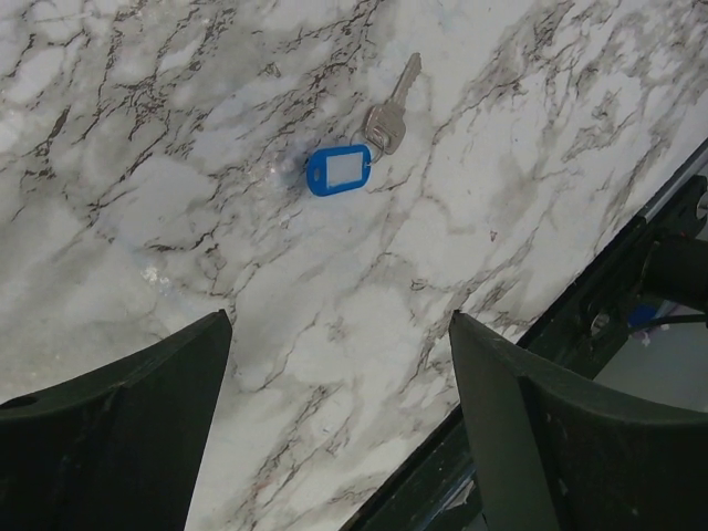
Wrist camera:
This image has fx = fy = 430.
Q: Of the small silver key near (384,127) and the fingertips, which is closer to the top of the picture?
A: The small silver key near (384,127) is nearer the top of the picture than the fingertips.
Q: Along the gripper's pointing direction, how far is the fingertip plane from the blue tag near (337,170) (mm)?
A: Close to 91mm.
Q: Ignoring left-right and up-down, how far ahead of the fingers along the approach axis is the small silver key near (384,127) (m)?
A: About 0.121m, forward only.
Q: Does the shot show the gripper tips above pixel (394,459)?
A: Yes.
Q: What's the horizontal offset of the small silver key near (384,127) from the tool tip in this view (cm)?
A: It comes to 2.1cm right.
